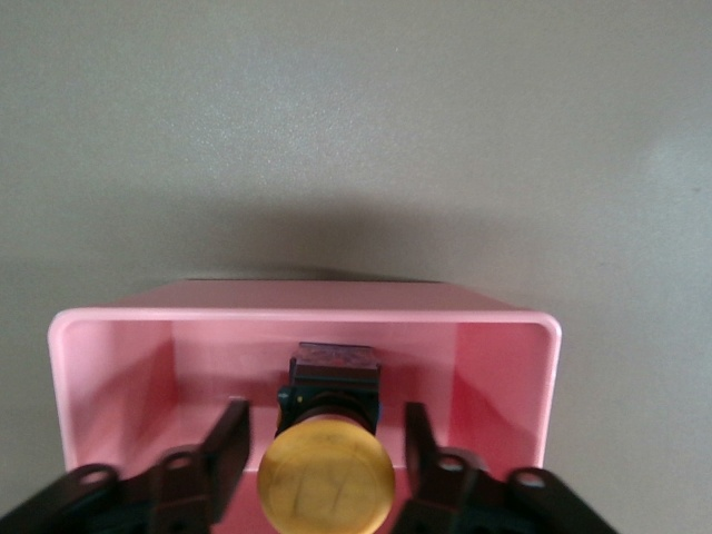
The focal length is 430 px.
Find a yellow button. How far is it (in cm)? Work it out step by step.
Location: (325, 477)
Edges: (258, 476), (393, 476)
Size in pixels = 393 - 258 = 135 px
Physical size: about 3.7 cm
Distance = focal length * physical size / size in pixels = 430 * 3.7 / 135 = 11.8 cm
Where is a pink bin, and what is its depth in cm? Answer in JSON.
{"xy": [149, 364], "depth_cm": 16.4}
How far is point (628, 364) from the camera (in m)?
0.21
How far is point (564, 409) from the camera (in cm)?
21.4
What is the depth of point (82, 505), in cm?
9.7
